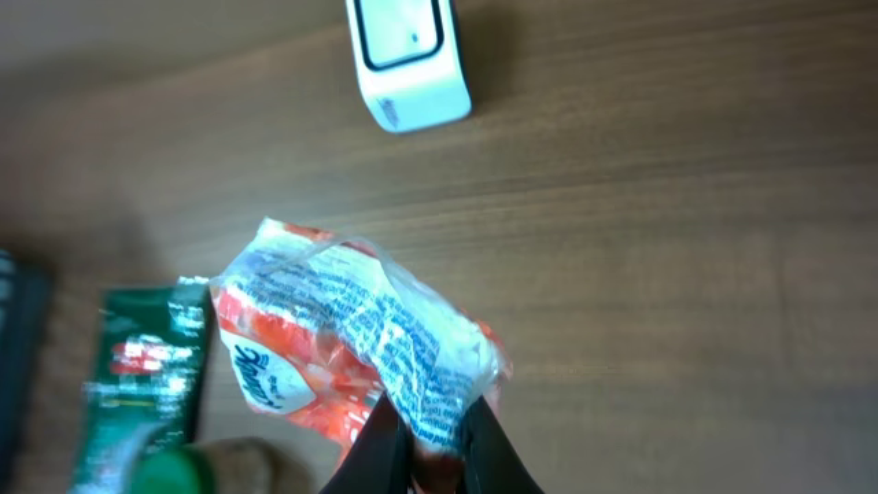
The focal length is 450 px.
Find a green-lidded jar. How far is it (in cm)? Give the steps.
Position in the image: (224, 467)
Opposite edges: (137, 466), (273, 466)
Apparent size = 273 − 137 = 136 px
Actual size ≈ 10.1 cm
Distance from the camera = focal length × actual size ÷ apparent size = 450 × 10.1 ÷ 136 = 33.4 cm
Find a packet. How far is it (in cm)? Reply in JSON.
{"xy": [141, 390], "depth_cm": 42.2}
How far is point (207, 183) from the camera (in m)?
0.494
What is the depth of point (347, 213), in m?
0.424
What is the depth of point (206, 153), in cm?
50.8
